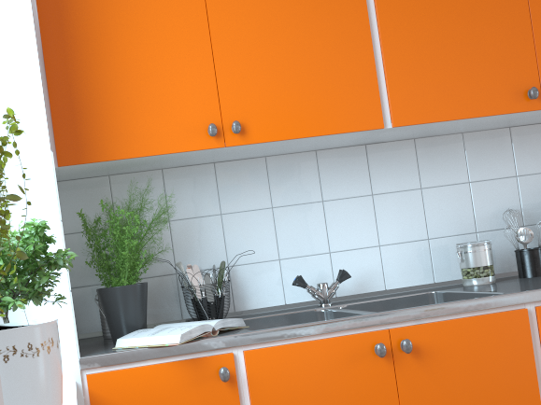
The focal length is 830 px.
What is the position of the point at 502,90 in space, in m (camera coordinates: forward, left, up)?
(2.81, -0.74, 0.36)

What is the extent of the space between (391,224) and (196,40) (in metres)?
1.01

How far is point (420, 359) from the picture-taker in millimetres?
2334

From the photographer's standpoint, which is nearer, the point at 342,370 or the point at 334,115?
the point at 342,370

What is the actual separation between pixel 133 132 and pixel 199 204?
19.0 inches

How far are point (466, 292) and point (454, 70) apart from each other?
28.2 inches

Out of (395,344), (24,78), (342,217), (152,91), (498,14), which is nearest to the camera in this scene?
(24,78)

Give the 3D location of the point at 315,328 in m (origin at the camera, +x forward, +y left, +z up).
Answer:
(2.27, -0.12, -0.35)

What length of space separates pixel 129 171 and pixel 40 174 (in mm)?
697

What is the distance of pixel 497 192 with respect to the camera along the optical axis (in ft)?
10.4

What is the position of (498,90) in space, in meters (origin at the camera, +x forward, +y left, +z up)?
(2.81, -0.73, 0.36)

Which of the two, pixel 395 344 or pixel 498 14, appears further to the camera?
pixel 498 14

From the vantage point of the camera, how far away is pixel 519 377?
2396 mm

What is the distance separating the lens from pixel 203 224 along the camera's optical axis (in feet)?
9.52

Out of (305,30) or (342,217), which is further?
(342,217)

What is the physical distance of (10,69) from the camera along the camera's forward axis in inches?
84.2

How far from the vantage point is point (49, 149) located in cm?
214

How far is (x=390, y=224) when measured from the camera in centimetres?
307

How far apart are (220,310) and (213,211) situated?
0.37m

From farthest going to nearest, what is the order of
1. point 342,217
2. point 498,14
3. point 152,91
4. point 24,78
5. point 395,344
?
point 342,217, point 498,14, point 152,91, point 395,344, point 24,78

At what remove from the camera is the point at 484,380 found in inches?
93.4

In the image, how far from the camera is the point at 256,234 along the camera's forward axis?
294cm

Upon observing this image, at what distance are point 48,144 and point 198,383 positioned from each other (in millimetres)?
750
